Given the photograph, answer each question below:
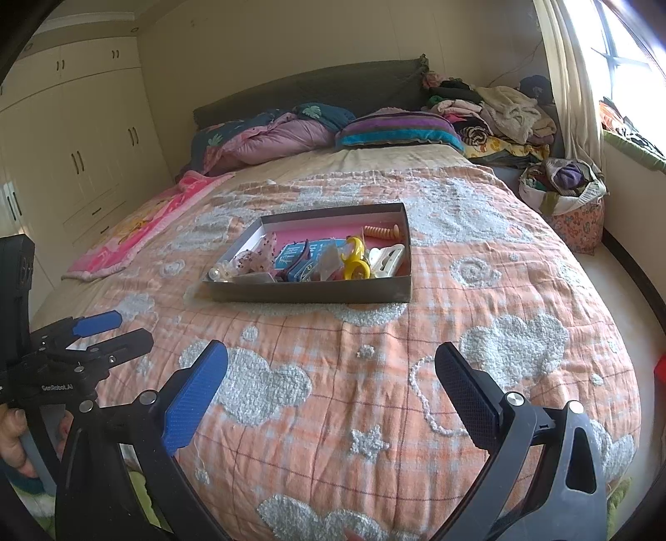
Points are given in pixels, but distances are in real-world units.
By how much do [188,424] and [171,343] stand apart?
1.008 feet

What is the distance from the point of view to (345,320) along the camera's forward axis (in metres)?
0.30

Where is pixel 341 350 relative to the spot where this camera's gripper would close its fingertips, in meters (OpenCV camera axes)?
(0.010, 0.047, 0.139)

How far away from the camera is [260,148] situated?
128.3 centimetres

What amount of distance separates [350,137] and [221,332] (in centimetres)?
114.7

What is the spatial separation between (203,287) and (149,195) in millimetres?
2666

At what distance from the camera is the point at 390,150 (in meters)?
1.05

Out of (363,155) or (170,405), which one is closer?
(170,405)

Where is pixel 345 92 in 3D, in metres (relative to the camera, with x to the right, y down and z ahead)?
(0.116, -1.431, 1.660)

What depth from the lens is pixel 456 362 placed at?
0.296 ft

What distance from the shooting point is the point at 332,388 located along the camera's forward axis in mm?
236

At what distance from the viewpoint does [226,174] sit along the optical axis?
1.26 meters

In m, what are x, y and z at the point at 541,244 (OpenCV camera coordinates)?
(0.360, -0.048, 0.325)

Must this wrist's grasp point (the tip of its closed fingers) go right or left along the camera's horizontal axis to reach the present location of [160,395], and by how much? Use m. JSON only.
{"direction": "left", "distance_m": 0.059}

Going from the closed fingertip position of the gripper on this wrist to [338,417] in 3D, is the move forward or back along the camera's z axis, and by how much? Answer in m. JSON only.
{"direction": "forward", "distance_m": 0.080}

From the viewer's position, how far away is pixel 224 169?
1348mm

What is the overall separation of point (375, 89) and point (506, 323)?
2.03 meters

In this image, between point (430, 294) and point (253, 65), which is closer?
point (430, 294)

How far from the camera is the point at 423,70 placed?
1451 mm

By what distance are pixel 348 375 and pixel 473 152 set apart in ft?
5.13

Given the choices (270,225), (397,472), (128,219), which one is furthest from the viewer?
(128,219)

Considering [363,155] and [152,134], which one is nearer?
[363,155]

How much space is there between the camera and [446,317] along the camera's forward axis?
26.9 centimetres

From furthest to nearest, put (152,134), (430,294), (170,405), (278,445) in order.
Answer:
1. (152,134)
2. (430,294)
3. (278,445)
4. (170,405)

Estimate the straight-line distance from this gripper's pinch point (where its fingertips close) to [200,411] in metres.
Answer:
0.07

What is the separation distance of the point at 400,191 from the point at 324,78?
1.74 meters

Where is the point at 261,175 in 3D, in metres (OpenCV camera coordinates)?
(-0.320, -0.446, 1.085)
